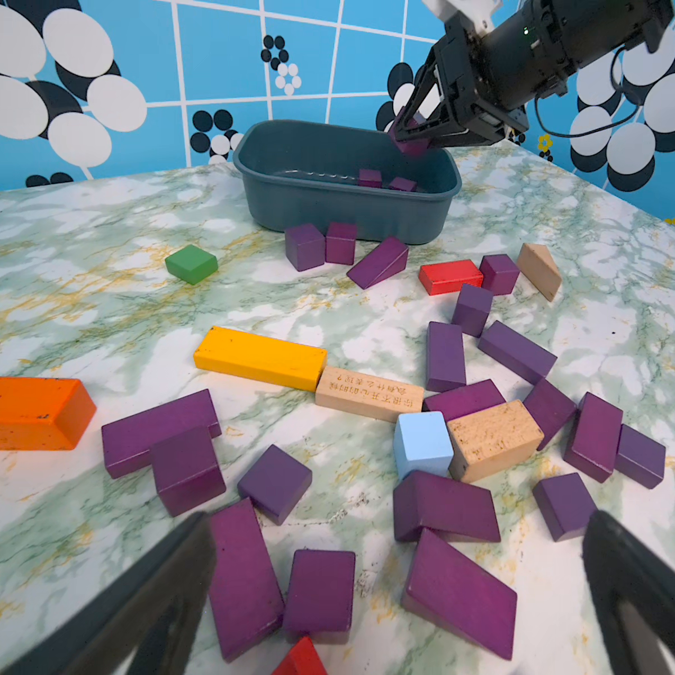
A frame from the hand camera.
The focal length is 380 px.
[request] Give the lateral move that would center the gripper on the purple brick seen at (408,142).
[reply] right by 0.016m
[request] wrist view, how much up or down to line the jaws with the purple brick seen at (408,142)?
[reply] up by 0.064m
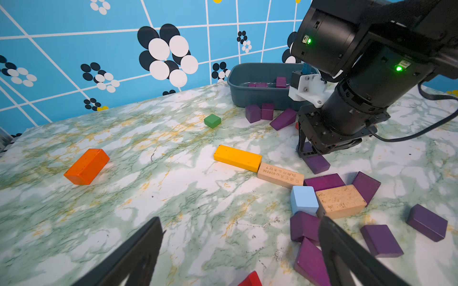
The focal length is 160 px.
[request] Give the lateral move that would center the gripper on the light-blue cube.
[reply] right by 0.095m
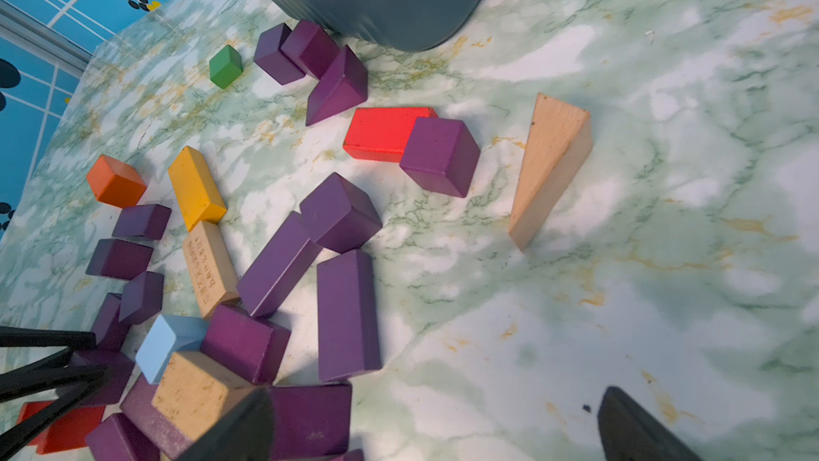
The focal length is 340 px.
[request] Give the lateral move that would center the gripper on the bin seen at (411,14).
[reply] left by 0.011m
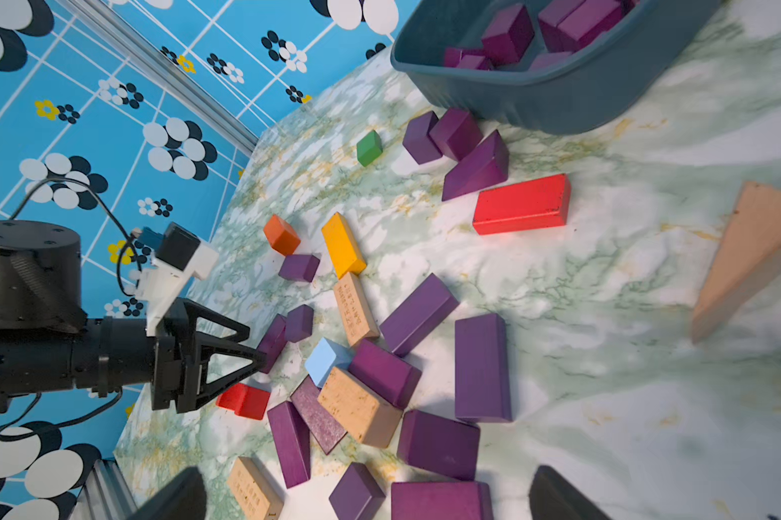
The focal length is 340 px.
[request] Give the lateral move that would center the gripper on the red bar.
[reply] right by 0.108m
